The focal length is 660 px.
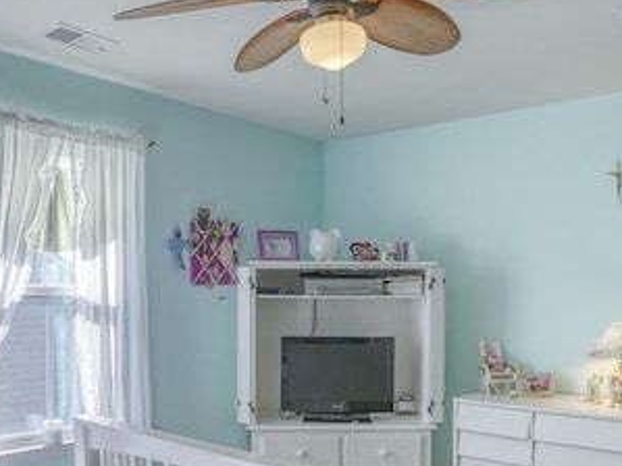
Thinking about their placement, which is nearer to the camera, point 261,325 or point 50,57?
point 50,57

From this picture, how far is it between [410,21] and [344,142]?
8.91ft

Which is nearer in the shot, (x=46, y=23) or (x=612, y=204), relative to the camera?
(x=46, y=23)

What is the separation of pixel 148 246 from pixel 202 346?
0.69 metres

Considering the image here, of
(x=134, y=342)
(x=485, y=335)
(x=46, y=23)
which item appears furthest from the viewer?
(x=485, y=335)

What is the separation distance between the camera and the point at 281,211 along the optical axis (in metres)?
4.43

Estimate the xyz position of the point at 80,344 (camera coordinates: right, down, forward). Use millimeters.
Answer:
(-1137, 551, 3135)

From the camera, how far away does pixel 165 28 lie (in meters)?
2.75

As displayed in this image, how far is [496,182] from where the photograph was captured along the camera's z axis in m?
4.08

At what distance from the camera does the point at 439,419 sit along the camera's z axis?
3717 mm

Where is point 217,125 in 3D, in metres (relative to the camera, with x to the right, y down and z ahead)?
(-0.57, -0.63, 4.03)

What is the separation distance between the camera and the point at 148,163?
11.8ft

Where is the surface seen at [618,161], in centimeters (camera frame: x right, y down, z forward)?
(165, -37, 368)

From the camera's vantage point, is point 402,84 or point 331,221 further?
point 331,221

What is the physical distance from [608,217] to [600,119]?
21.1 inches

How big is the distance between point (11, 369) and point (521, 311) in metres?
2.81

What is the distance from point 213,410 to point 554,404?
191 cm

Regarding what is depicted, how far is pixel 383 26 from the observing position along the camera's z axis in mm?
2086

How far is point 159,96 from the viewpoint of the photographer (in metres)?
3.67

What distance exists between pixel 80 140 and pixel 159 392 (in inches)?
55.2

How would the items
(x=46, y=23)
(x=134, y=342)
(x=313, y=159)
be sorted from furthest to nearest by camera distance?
(x=313, y=159) → (x=134, y=342) → (x=46, y=23)

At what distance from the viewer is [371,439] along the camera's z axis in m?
3.62

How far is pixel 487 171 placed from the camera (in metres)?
4.12
